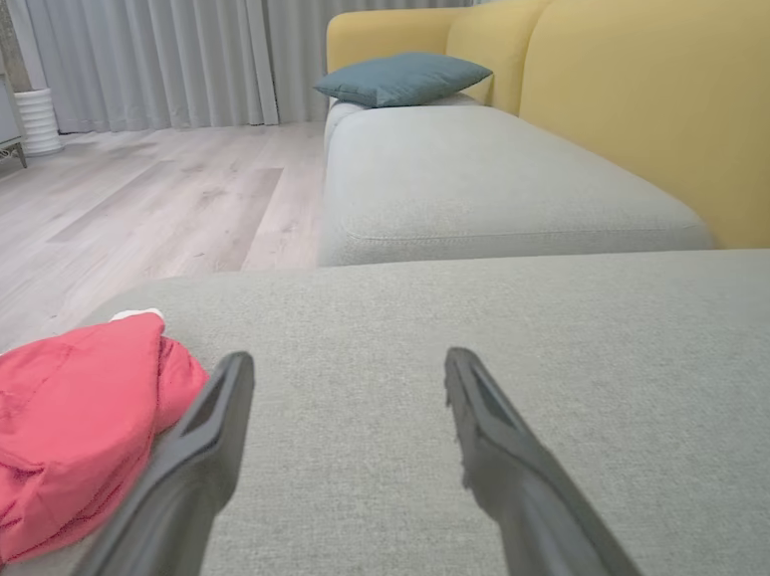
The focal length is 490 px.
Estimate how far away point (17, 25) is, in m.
3.040
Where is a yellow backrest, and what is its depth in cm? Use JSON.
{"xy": [769, 79], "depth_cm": 61.3}
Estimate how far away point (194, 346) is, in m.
0.378
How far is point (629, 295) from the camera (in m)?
0.399
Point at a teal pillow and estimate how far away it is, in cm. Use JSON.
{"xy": [410, 79], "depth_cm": 161.3}
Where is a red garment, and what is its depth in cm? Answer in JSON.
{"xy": [48, 417], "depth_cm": 26.4}
